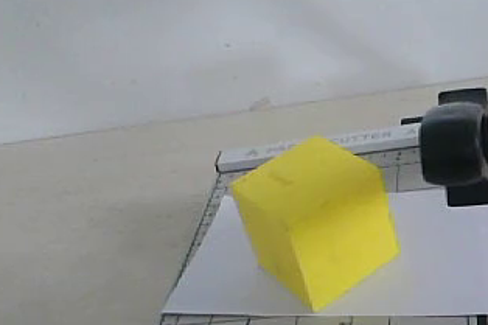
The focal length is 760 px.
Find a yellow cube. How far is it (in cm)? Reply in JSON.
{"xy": [314, 206], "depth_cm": 38.9}
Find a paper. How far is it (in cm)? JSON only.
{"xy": [460, 263], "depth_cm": 42.0}
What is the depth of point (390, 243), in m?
0.428
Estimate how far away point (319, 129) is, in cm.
66.1
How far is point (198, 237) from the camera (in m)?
0.501
